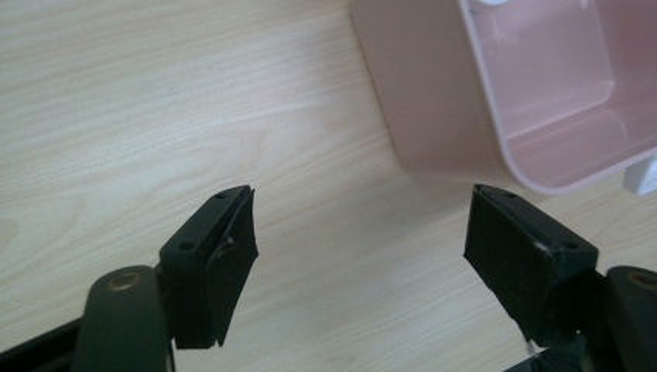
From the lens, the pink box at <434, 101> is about 17 cm away.
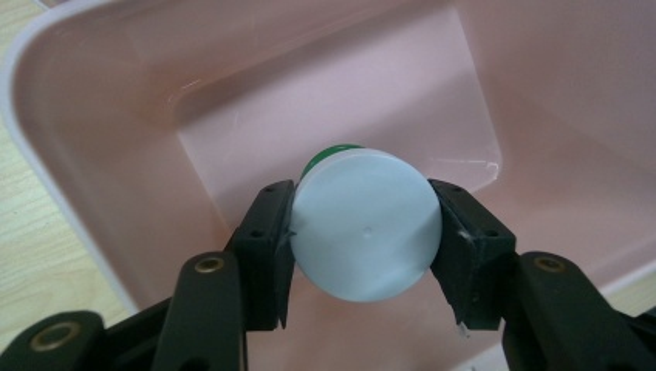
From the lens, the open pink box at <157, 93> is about 20 cm away.
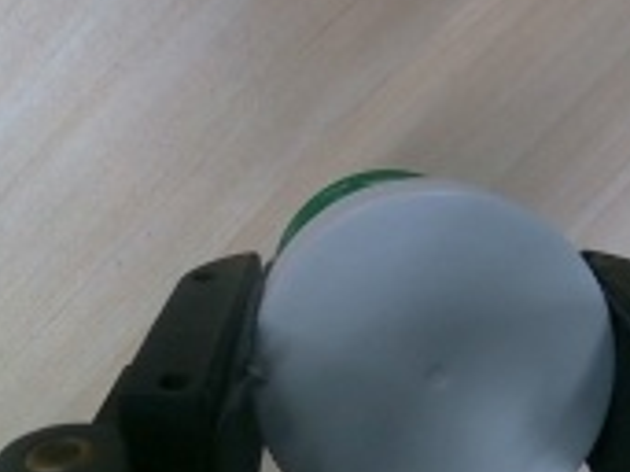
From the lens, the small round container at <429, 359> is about 9 cm away.
